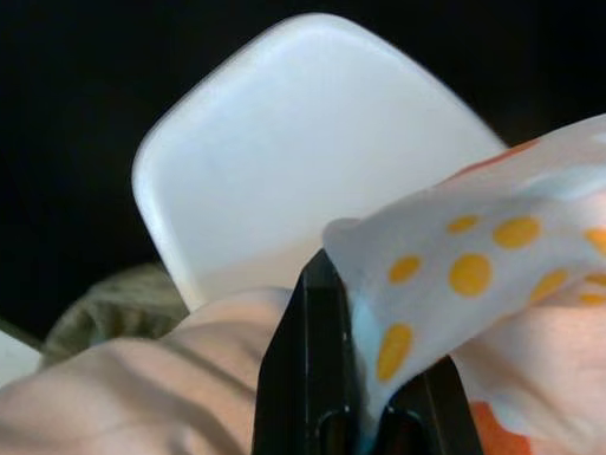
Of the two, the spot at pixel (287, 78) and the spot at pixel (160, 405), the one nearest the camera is the spot at pixel (160, 405).
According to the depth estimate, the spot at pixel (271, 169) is 46.5 centimeters from the camera.
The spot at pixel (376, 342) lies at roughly 7.2 centimeters from the camera.
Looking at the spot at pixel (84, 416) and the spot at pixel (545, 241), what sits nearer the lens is the spot at pixel (545, 241).
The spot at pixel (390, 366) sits 7.0 centimeters from the camera.
